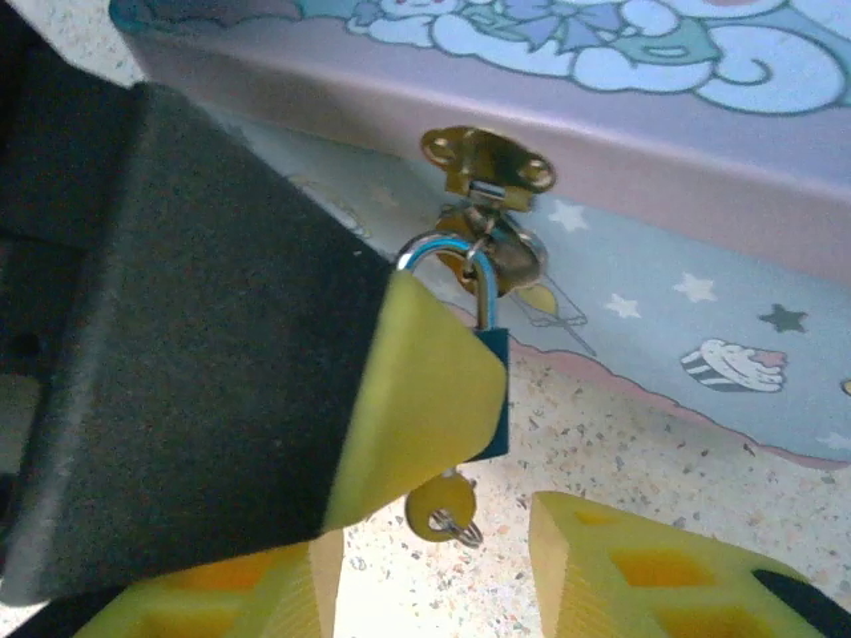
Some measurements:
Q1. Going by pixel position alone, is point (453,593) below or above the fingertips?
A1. Below.

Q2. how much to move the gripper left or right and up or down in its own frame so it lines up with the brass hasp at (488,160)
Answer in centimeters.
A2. Right: 0.8 centimeters, up: 5.9 centimeters.

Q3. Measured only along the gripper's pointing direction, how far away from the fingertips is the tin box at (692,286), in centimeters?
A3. 1.0 centimeters.

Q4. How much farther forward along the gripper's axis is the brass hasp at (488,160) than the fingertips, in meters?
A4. 0.015 meters.

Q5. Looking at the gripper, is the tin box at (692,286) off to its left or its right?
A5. Right.

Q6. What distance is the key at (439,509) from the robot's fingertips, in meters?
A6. 0.004 meters.

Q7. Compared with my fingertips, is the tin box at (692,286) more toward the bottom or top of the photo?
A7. Top.

